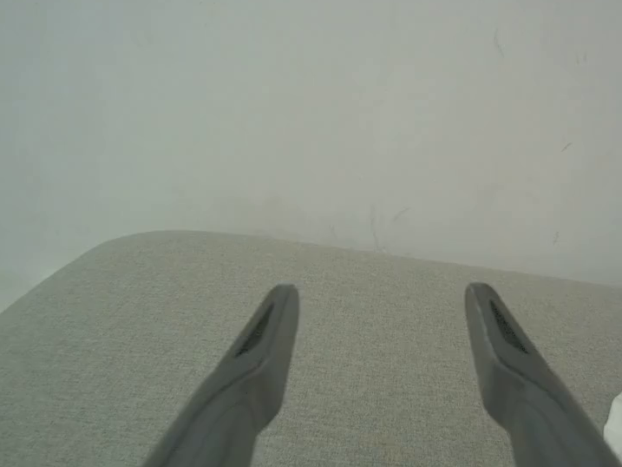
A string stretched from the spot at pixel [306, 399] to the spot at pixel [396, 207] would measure 0.373 m.
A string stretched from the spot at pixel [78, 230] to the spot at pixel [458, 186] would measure 0.579 m.
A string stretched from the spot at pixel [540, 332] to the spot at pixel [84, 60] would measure 0.621 m.
